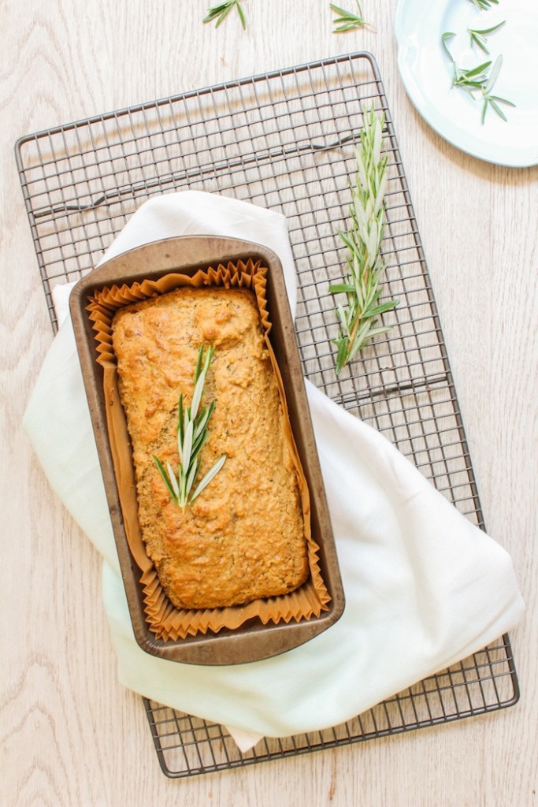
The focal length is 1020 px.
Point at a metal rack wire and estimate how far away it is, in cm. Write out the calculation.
Pixel: (378, 388)
Opposite edges: (209, 87), (427, 721)
Size in pixels = sqrt((427 - 209)^2 + (721 - 87)^2) = 670 px
Actual size ≈ 45.4 cm
Distance = focal length * actual size / size in pixels = 1020 * 45.4 / 670 = 69.1 cm
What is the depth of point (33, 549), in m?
0.71
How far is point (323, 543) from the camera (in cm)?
58.6
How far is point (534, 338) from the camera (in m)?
0.70
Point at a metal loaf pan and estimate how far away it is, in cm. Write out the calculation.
Pixel: (299, 419)
Opposite edges: (170, 239), (254, 659)
Size in pixels = sqrt((254 - 170)^2 + (659 - 239)^2) = 428 px
Actual size ≈ 24.4 cm
Distance = focal length * actual size / size in pixels = 1020 * 24.4 / 428 = 58.1 cm
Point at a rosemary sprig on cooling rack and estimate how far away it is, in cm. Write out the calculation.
Pixel: (363, 247)
Opposite edges: (339, 373), (372, 106)
Size in pixels = sqrt((372 - 339)^2 + (373 - 106)^2) = 269 px
Actual size ≈ 17.4 cm
Distance = focal length * actual size / size in pixels = 1020 * 17.4 / 269 = 66.0 cm
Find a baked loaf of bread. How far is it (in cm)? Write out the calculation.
Pixel: (241, 429)
Opposite edges: (178, 289), (241, 601)
Size in pixels = sqrt((241 - 178)^2 + (601 - 289)^2) = 318 px
Actual size ≈ 18.7 cm
Distance = focal length * actual size / size in pixels = 1020 * 18.7 / 318 = 60.0 cm
